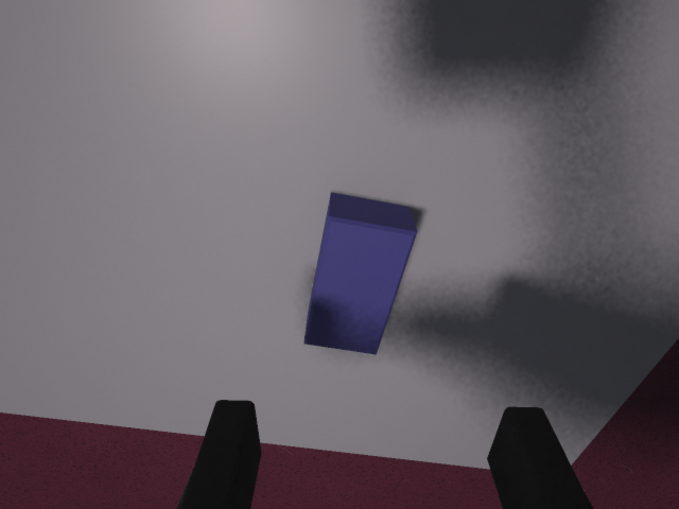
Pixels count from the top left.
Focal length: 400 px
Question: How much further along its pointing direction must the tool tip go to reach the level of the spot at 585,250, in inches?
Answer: 2.7in

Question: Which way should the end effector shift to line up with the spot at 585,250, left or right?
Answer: right

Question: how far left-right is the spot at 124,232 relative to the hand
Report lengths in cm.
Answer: left 9.3cm

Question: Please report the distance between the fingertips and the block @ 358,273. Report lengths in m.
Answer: 0.051m

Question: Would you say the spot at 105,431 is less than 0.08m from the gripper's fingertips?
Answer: no

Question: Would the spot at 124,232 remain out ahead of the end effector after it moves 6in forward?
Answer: no

